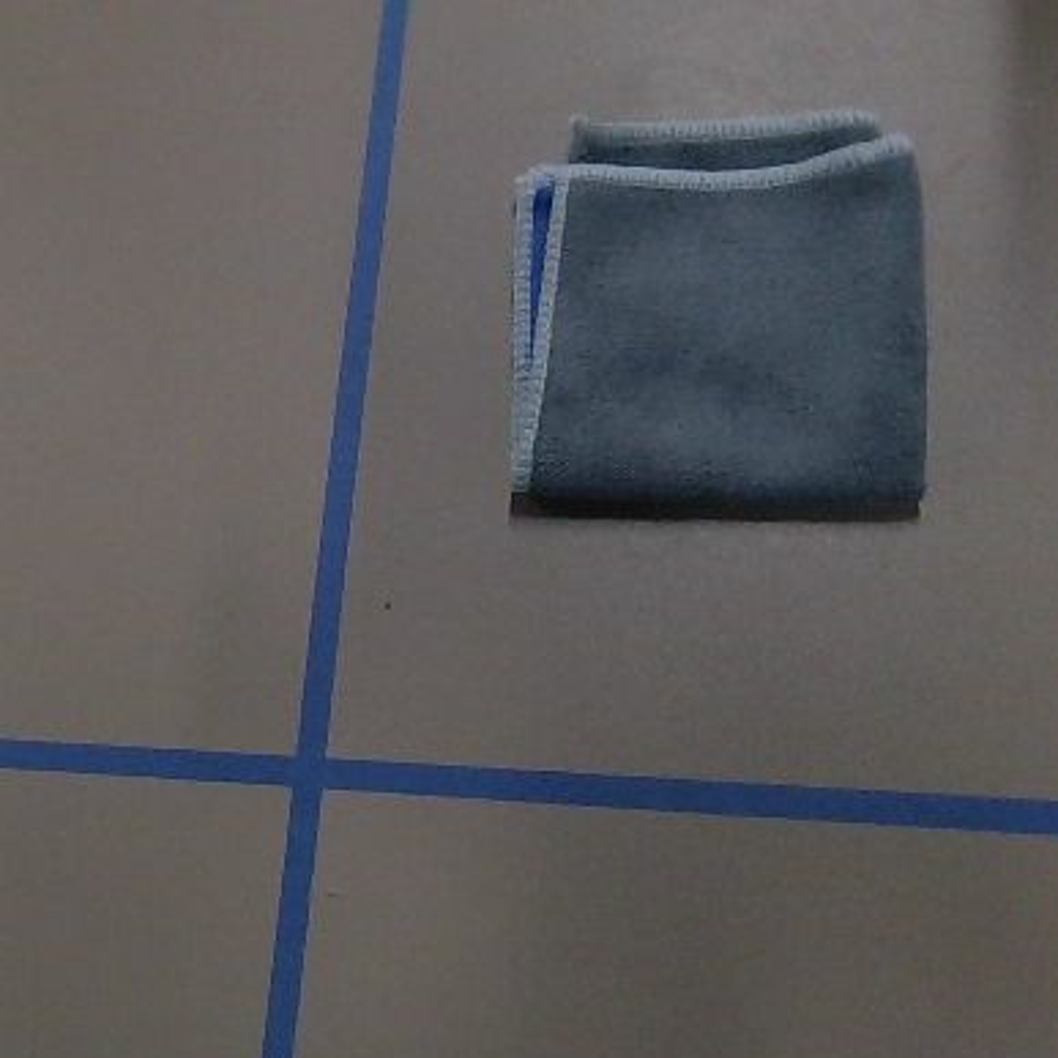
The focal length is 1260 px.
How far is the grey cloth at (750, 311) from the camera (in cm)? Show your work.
Physical size: about 12.8 cm
Opposite edges: (515, 311), (922, 311)
Size in pixels = 922 - 515 = 407 px
Distance from the camera = focal length * physical size / size in pixels = 1260 * 12.8 / 407 = 39.6 cm
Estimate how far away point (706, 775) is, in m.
0.384
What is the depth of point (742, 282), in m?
0.409
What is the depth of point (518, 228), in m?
0.436
